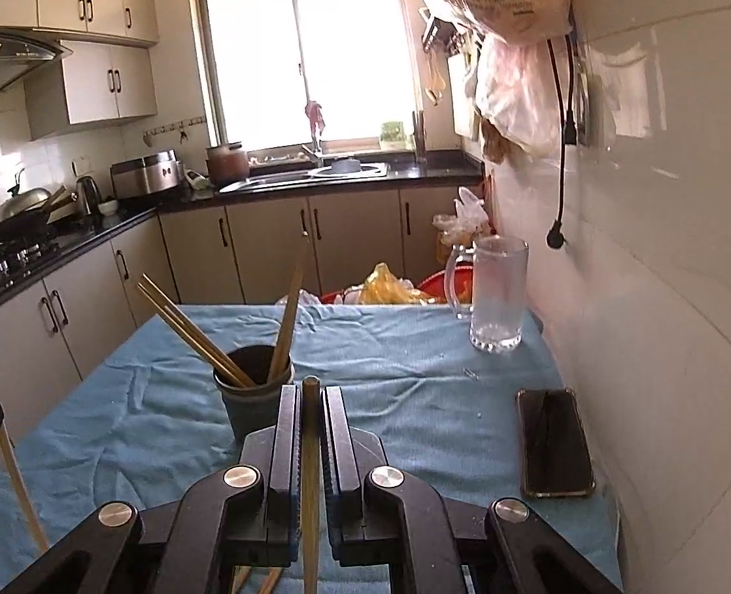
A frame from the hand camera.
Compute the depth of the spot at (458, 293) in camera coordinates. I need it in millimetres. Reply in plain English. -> From the viewpoint of this photo, the spot at (458, 293) is 1083 mm away.
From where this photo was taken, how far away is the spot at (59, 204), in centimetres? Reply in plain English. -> The spot at (59, 204) has a depth from the camera of 111.8 cm.
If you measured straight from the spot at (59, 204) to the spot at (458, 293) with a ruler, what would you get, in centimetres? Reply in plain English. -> The spot at (59, 204) and the spot at (458, 293) are 139.4 cm apart.
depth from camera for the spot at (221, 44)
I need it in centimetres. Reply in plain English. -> The camera is separated from the spot at (221, 44) by 187.4 cm.
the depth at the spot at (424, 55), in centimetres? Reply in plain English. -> The spot at (424, 55) appears at a camera distance of 174.6 cm.
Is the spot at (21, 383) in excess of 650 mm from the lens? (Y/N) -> Y
